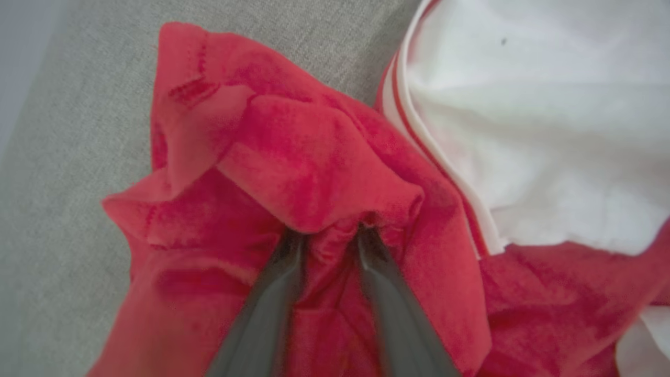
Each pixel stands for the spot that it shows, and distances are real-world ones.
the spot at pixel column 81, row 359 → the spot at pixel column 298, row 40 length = 21.1 cm
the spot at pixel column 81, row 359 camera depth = 13.8 cm
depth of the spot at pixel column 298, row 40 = 10.5 cm
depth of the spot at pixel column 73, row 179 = 13.4 cm
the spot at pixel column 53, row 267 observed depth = 13.8 cm
